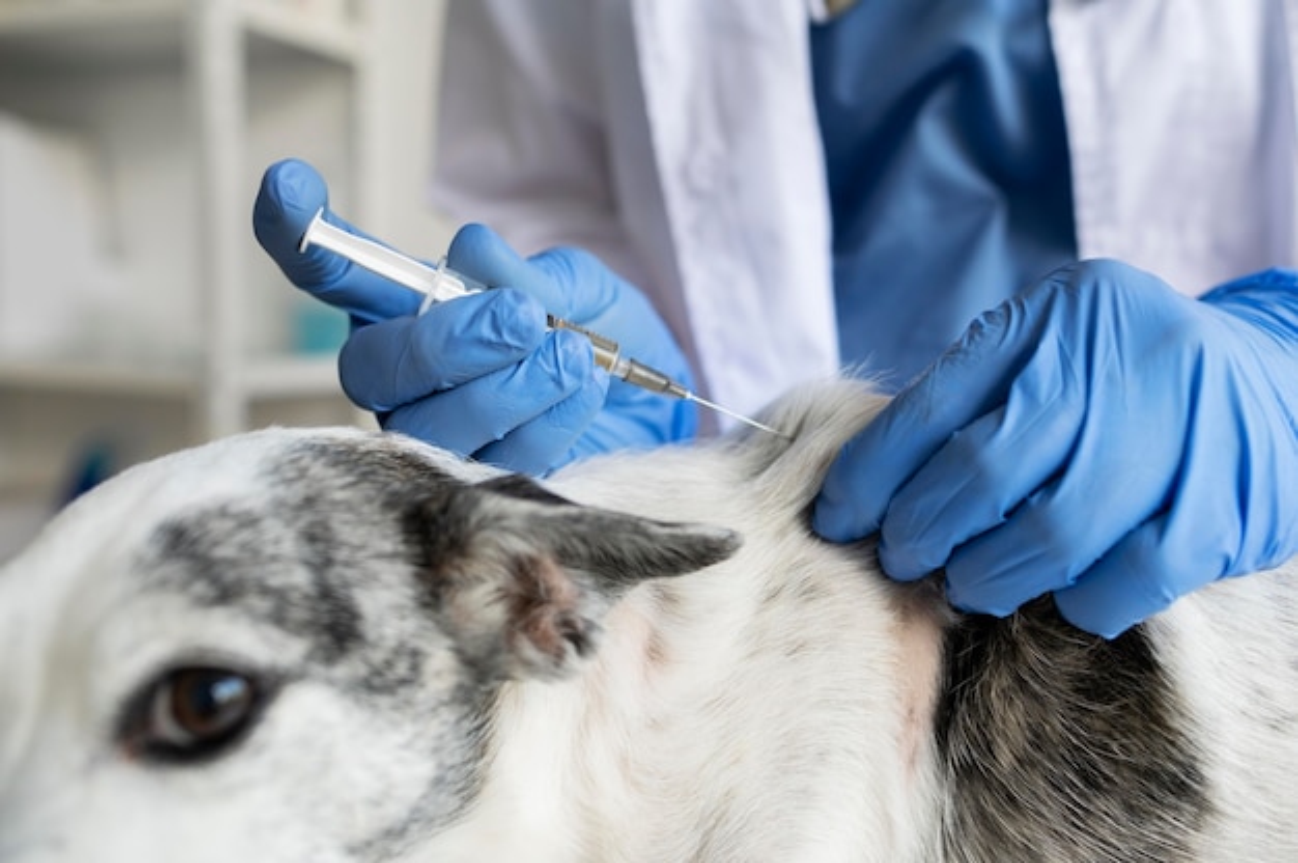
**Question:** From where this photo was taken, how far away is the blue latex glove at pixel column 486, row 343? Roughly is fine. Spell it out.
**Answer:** Nineteen inches

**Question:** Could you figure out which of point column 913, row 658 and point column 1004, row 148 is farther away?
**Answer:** Point column 1004, row 148

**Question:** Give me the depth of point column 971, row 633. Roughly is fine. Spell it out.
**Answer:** Nineteen inches

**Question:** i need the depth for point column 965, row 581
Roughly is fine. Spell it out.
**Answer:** Nineteen inches

